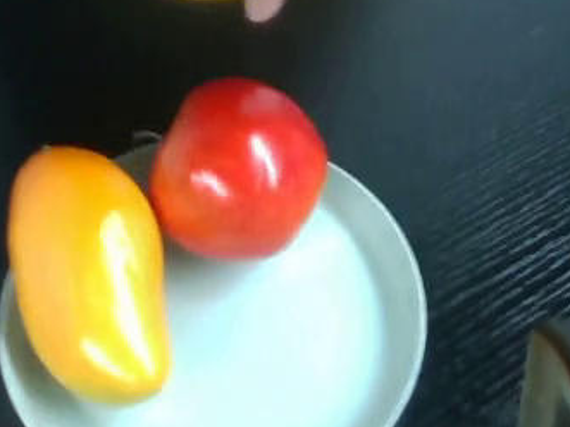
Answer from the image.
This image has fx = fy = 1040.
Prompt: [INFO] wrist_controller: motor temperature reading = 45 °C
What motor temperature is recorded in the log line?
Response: 45 °C

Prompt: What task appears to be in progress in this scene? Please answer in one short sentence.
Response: The task appears to involve placing produce-like items on a plate or removing them from it.

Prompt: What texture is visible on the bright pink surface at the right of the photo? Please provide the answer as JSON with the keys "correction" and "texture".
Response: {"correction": "The surface is black or very dark, not bright pink.", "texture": "fine lines resembling grain"}

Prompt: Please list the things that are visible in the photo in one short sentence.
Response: The photo shows a yellow-orange mango-like item, a shiny red tomato-like item, a pale round plate, a dark surface, and partly visible objects at the top and lower right edges.

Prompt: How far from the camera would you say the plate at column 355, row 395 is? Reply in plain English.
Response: That's 44 cm.

